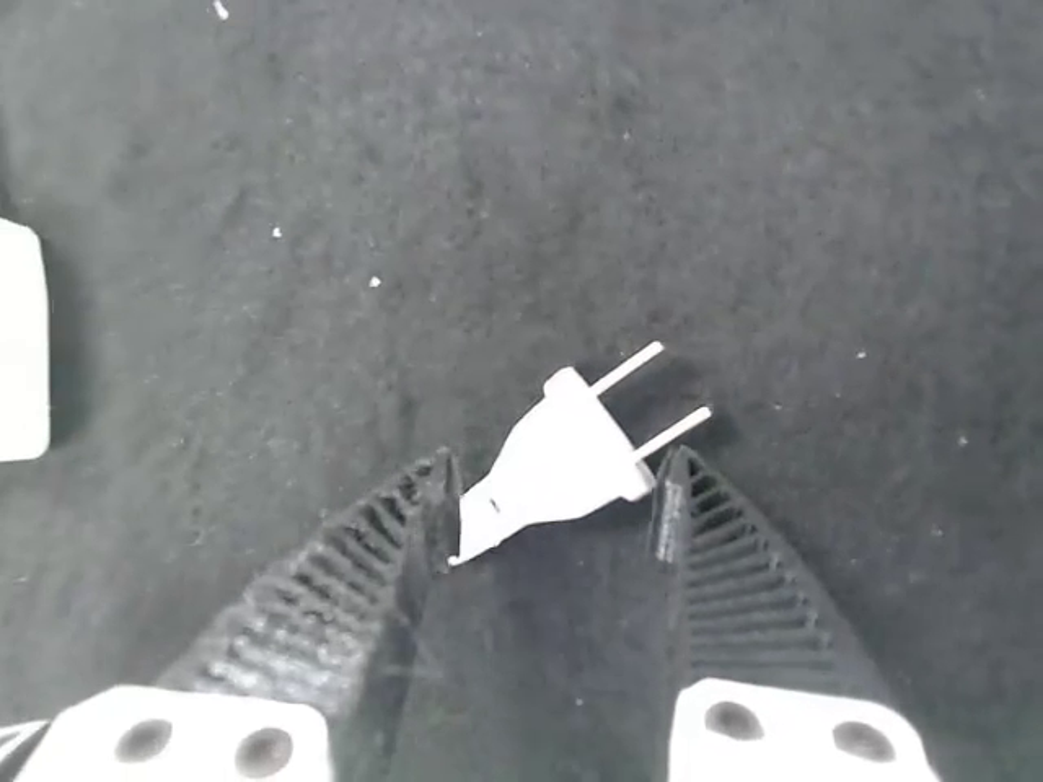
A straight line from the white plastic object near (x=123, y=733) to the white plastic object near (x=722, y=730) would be 0.060 m long.
